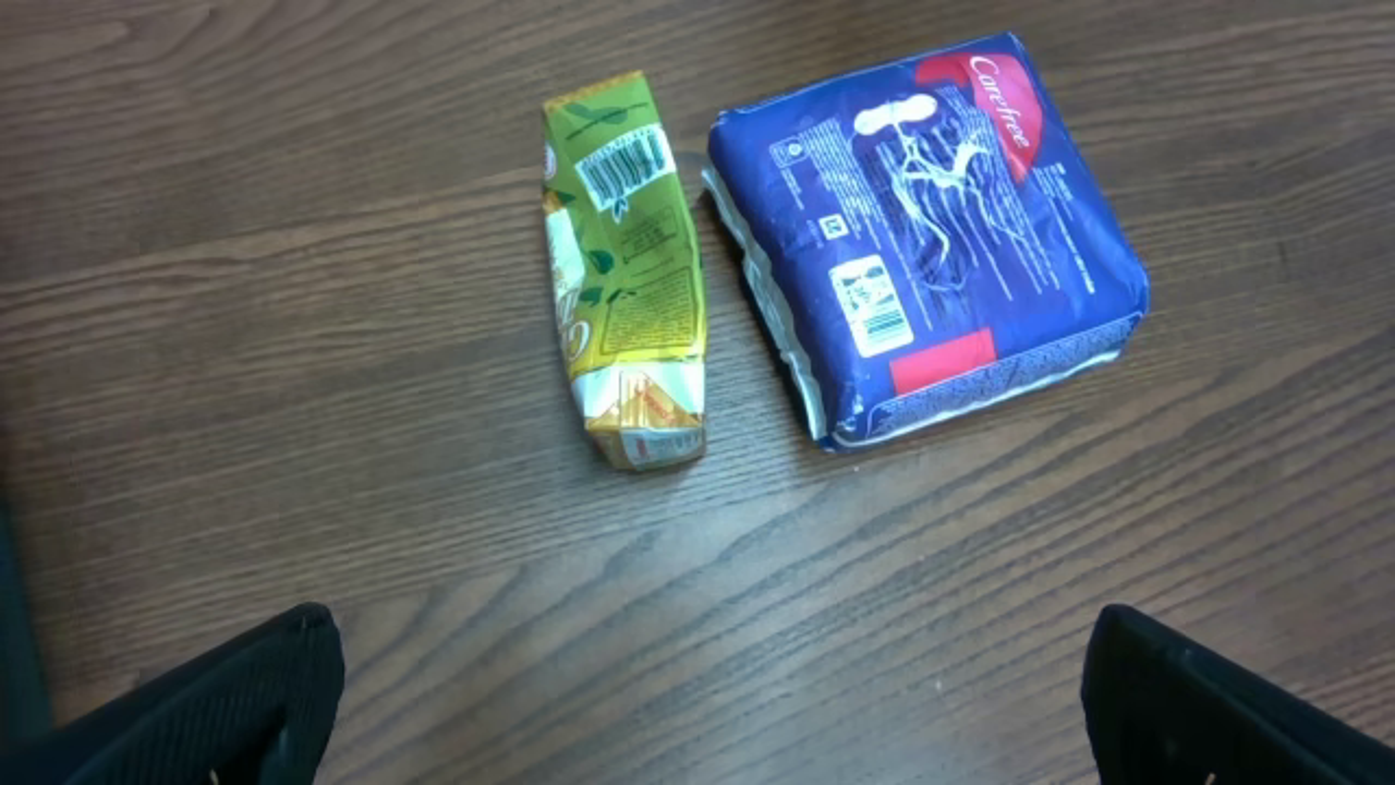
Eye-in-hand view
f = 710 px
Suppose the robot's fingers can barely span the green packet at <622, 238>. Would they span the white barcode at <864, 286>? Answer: yes
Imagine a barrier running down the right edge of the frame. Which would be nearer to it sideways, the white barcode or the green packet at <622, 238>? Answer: the white barcode
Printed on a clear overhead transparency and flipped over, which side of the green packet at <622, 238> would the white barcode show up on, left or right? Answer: left
